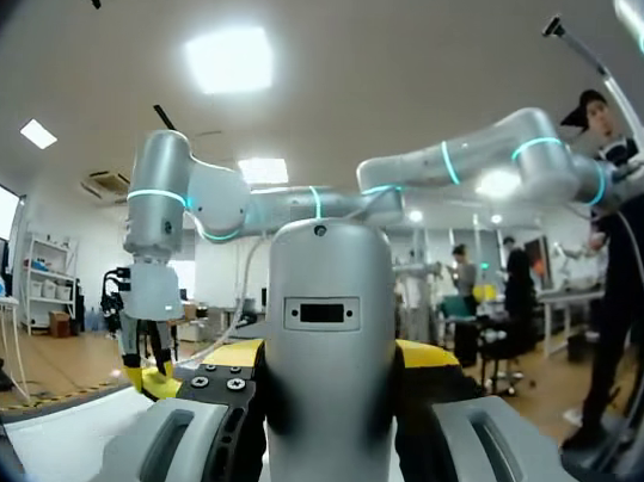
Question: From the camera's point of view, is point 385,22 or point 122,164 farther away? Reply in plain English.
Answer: Ranking point 122,164 and point 385,22 by depth, the farther comes out as point 122,164.

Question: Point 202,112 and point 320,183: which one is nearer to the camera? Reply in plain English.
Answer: In the depth comparison of point 202,112 and point 320,183, the closer one is point 202,112.

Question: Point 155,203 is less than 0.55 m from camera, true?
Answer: Yes.

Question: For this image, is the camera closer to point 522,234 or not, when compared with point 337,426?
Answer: No.

